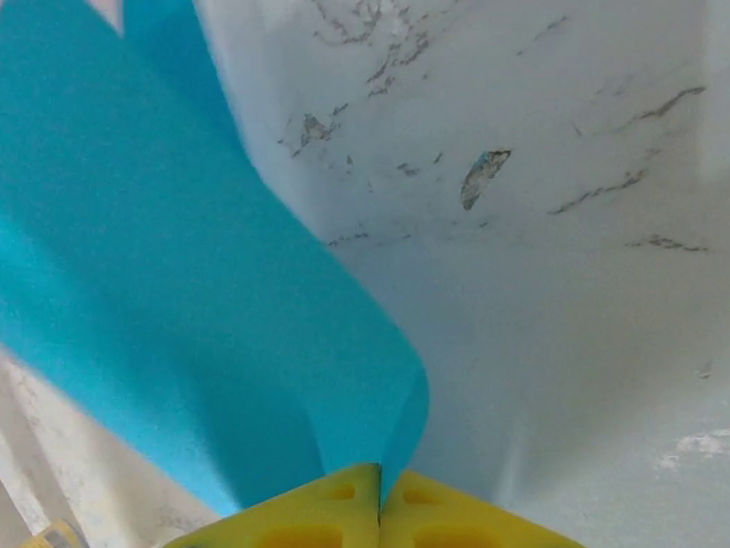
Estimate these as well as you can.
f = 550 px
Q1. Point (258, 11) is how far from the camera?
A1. about 12.3cm

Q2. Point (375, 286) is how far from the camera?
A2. about 13.0cm

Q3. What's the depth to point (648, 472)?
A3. about 10.2cm

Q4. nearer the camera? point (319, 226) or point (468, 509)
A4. point (468, 509)

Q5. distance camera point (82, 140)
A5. about 10.4cm

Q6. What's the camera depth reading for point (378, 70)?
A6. about 10.9cm

